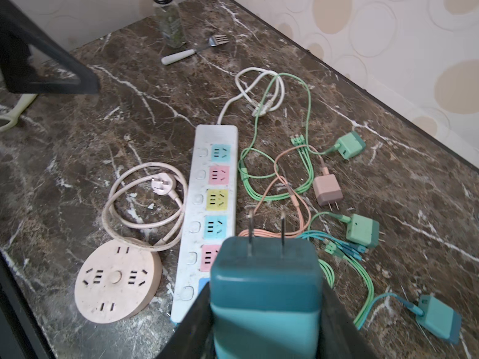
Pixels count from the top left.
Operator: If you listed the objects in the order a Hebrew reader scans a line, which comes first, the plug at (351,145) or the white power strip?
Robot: the plug
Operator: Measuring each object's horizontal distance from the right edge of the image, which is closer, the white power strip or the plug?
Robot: the plug
